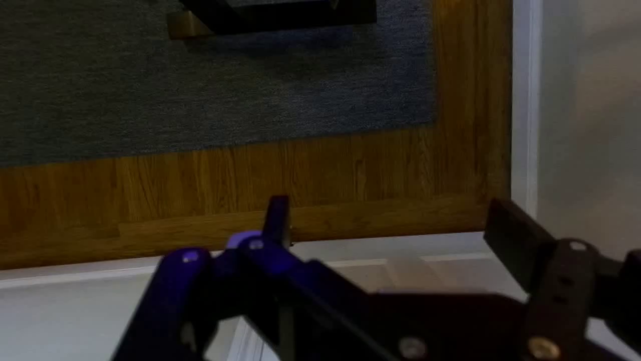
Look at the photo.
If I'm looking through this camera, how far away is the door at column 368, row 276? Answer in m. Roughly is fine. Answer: Approximately 1.1 metres
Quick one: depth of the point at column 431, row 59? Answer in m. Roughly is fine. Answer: Approximately 1.3 metres
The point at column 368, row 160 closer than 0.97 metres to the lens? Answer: No
